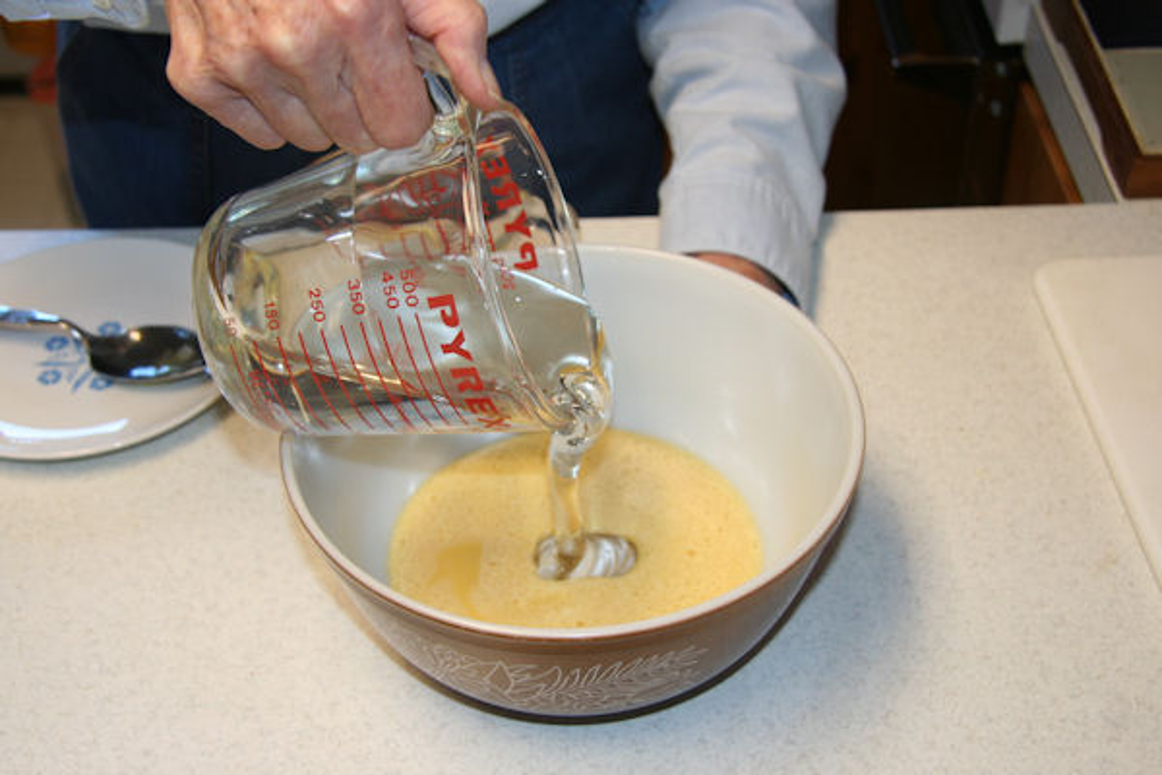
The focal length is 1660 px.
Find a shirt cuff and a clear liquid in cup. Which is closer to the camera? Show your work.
Shirt cuff: at (740, 225), depth ≈ 84.8 cm
Clear liquid in cup: at (425, 367), depth ≈ 64.2 cm
Compare the depths: 64.2 < 84.8
Answer: clear liquid in cup
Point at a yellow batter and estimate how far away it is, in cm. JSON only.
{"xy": [616, 496], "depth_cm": 77.8}
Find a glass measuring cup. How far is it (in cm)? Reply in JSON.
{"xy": [407, 289], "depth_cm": 63.9}
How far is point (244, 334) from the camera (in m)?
0.655
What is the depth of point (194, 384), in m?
0.832
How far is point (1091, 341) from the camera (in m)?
0.834
